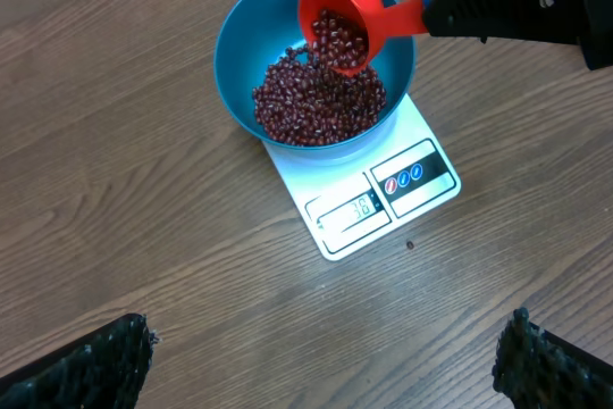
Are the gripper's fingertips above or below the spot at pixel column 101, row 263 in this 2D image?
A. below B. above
A. below
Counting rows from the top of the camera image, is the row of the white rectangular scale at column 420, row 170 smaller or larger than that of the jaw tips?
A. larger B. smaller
B. smaller
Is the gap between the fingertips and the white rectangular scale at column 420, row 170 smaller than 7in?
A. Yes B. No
B. No
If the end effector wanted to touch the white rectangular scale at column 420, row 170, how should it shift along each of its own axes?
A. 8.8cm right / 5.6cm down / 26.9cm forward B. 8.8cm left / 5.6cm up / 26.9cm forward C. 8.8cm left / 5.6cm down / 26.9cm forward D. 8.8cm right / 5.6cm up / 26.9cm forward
A. 8.8cm right / 5.6cm down / 26.9cm forward
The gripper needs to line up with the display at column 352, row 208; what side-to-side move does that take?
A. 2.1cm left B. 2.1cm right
B. 2.1cm right
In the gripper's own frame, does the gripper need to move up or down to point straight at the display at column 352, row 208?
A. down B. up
A. down
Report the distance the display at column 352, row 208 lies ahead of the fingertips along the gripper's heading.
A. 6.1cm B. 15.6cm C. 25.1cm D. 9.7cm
C. 25.1cm
